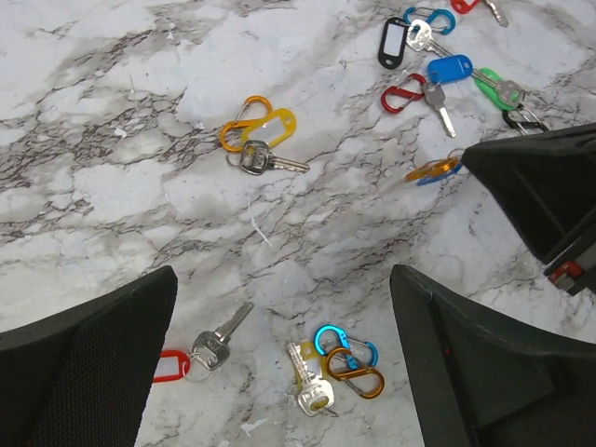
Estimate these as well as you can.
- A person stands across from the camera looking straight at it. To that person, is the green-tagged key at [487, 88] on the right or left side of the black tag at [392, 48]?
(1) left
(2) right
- 1
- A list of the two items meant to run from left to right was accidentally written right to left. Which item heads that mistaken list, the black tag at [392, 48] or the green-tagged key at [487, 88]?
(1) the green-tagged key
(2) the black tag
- 1
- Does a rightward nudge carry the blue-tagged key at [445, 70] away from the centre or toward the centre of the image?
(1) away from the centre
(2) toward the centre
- 1
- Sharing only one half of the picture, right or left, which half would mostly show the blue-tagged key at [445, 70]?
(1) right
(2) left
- 1
